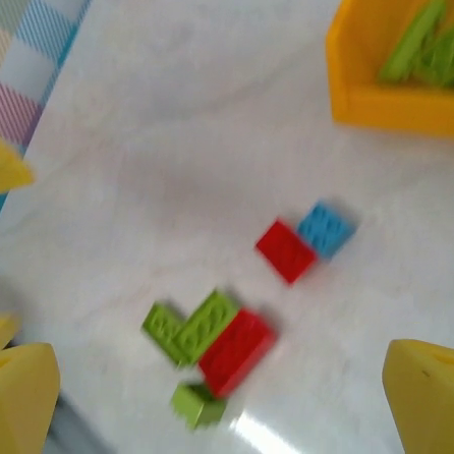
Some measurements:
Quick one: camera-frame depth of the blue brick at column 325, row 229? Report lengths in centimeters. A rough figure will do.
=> 30 cm
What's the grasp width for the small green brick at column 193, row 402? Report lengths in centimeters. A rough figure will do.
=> 4 cm
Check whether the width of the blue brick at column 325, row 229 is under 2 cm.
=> no
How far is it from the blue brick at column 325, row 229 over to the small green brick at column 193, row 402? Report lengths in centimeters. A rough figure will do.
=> 17 cm
